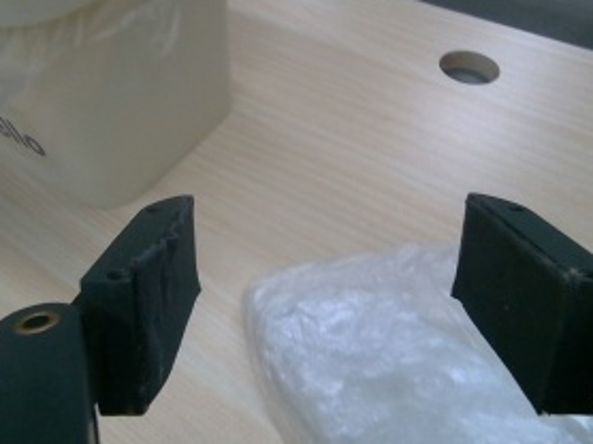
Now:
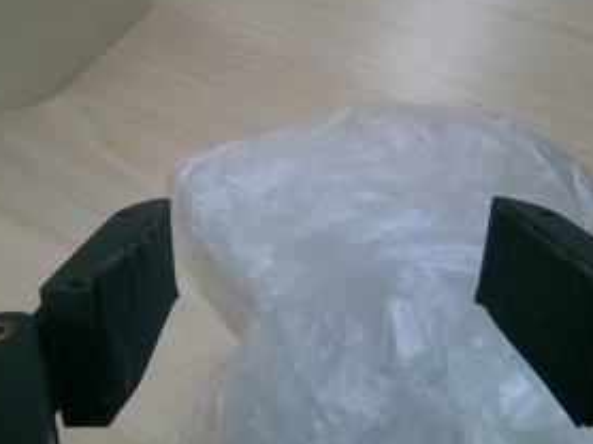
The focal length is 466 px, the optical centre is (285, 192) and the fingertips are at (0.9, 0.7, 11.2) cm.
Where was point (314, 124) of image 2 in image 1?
[383, 258]
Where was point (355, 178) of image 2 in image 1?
[422, 319]
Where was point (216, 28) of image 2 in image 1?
[289, 138]
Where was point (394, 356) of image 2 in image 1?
out of view
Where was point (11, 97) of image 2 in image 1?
[104, 199]
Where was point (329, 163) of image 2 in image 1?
[397, 299]
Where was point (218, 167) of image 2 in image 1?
[292, 292]
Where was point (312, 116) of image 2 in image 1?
[377, 235]
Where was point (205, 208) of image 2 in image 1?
[279, 334]
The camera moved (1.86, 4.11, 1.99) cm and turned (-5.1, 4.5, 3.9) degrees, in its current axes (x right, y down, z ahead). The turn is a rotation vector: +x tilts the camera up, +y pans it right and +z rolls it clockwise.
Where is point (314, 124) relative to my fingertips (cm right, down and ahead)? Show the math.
Match in image 1: (383, 258)
Lens distortion: small
Without the rotation = (383, 258) rotated by (5.1, -4.5, -3.9) degrees = (347, 210)
Disparity in y = 210 − 124 = 86 px
Pixels from centre = 210 − 192 = 18 px
Depth = (focal length × move down − pixels from centre × move ahead) ÷ disparity = (466 × 4.11 − 18 × 1.99) ÷ 86 = (1915.26 − 35.82) ÷ 86 = 1879.44 ÷ 86 = 21.9 cm
Right of the camera = (x − centre x) × depth ÷ focal length = (314 − 285) × 21.9 ÷ 466 = 1.4 cm
Down from the camera = (y − centre y) × depth ÷ focal length = (124 − 192) × 21.9 ÷ 466 = -3.2 cm
Offset = (right, down, depth) − fingertips = (1.4, -3.2, 21.9) − (0.9, 0.7, 11.2) = (0.5, -3.9, 10.7) cm
Between the fingers? no
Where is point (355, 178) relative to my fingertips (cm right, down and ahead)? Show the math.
Match in image 1: (422, 319)
Lens distortion: small
Without the rotation = (422, 319) rotated by (5.1, -4.5, -3.9) degrees = (387, 265)
Disparity in y = 265 − 178 = 87 px
Pixels from centre = 265 − 192 = 73 px
Depth = (focal length × move down − pixels from centre × move ahead) ÷ disparity = (466 × 4.11 − 73 × 1.99) ÷ 87 = (1915.26 − 145.27) ÷ 87 = 1769.99 ÷ 87 = 20.3 cm
Right of the camera = (x − centre x) × depth ÷ focal length = (355 − 285) × 20.3 ÷ 466 = 3.0 cm
Down from the camera = (y − centre y) × depth ÷ focal length = (178 − 192) × 20.3 ÷ 466 = -0.6 cm
Offset = (right, down, depth) − fingertips = (3.0, -0.6, 20.3) − (0.9, 0.7, 11.2) = (2.1, -1.3, 9.1) cm
Between the fingers? no
